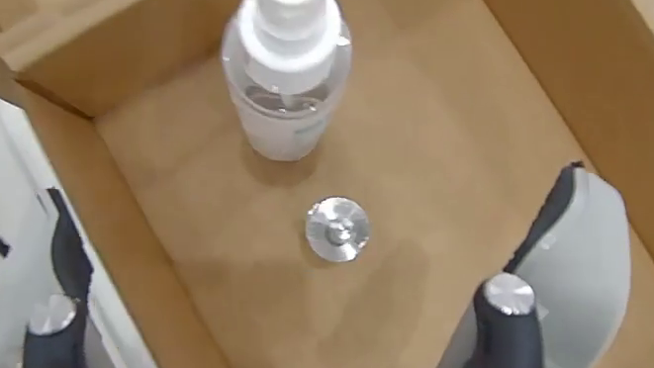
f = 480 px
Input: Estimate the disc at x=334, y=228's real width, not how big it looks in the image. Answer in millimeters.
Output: Approximately 31 mm
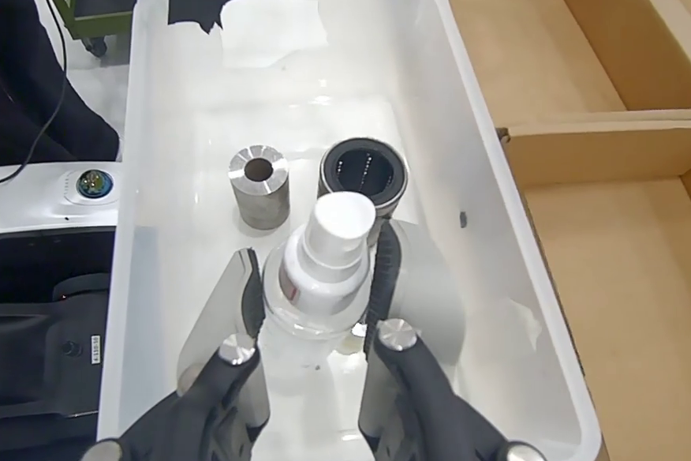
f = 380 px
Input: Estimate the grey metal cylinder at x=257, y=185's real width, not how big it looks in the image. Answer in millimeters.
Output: Approximately 35 mm
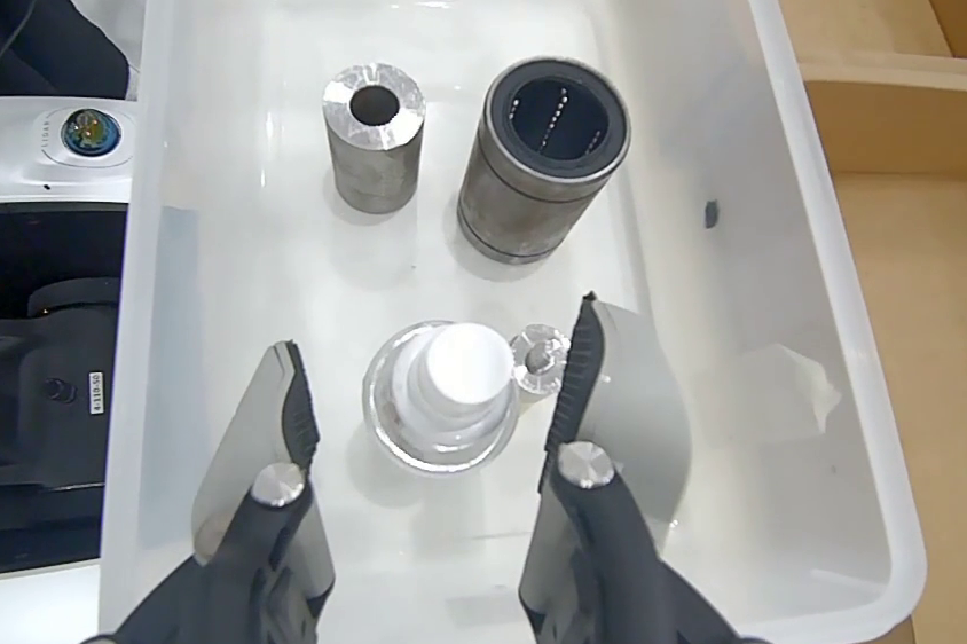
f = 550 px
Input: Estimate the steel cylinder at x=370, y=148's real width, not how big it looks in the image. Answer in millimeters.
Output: Approximately 35 mm
